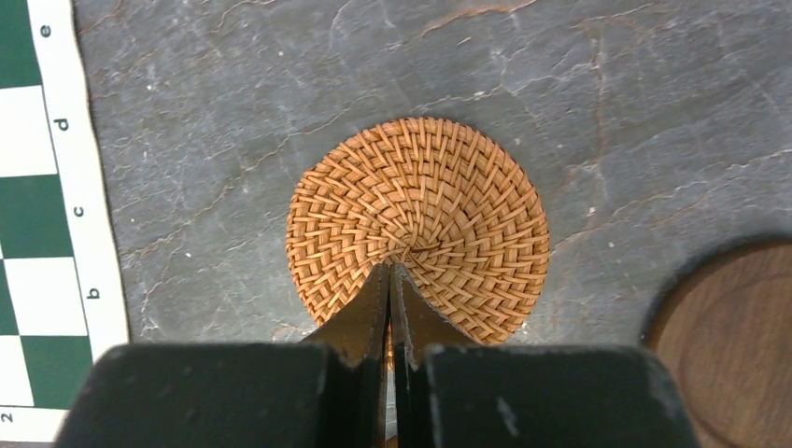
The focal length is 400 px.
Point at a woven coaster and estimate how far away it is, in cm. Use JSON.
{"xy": [417, 196], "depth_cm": 14.6}
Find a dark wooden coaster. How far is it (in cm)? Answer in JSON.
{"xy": [721, 326], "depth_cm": 14.0}
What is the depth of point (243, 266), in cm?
16.8
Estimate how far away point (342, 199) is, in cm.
15.2
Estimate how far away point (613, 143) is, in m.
0.142
